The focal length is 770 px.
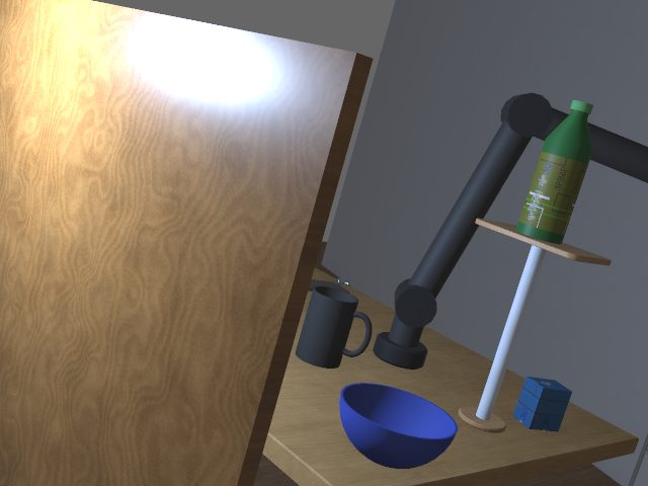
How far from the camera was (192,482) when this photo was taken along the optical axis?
0.747 m

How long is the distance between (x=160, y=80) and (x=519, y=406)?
77.3cm

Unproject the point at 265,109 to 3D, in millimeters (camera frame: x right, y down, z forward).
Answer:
(-54, -124, 710)

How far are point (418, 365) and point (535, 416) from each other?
225mm

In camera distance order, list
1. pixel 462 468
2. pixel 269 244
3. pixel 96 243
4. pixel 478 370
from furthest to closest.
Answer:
pixel 478 370
pixel 462 468
pixel 96 243
pixel 269 244

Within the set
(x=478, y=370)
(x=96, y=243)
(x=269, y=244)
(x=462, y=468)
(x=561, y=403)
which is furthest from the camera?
(x=478, y=370)

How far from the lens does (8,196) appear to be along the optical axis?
114.8 cm

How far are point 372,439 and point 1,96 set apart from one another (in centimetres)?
78.9

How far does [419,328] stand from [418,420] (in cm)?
34.5

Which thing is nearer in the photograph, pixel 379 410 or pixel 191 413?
pixel 191 413

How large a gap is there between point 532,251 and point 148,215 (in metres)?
0.578

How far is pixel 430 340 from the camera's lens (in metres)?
1.568

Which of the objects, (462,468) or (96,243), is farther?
(462,468)

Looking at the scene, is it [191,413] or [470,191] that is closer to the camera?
[191,413]

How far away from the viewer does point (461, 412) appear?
1.177 metres

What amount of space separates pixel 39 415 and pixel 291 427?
0.335 meters

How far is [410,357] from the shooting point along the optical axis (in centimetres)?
133.2

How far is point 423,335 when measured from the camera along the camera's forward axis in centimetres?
159.1

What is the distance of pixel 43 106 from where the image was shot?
1.082 meters

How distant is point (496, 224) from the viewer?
1.157m

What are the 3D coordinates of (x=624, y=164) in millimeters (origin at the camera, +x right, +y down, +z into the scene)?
(501, -131, 1277)

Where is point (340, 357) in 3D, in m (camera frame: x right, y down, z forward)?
(0.027, 0.187, 1.245)

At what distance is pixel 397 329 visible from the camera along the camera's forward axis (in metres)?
1.350
